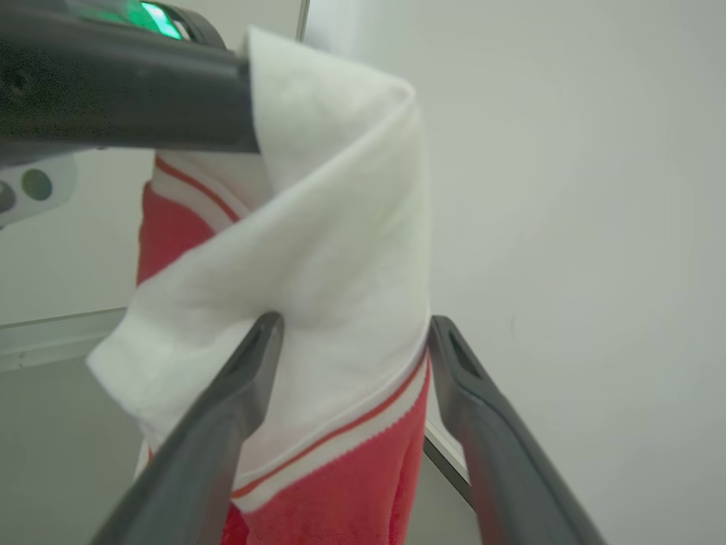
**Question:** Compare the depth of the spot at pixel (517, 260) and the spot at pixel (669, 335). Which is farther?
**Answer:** the spot at pixel (517, 260)

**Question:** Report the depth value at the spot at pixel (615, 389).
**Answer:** 17.2 inches

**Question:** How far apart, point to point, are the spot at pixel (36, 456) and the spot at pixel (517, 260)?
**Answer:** 27.8 inches

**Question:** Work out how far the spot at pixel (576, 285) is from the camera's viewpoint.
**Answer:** 18.2 inches

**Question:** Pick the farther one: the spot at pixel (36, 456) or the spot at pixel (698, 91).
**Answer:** the spot at pixel (36, 456)

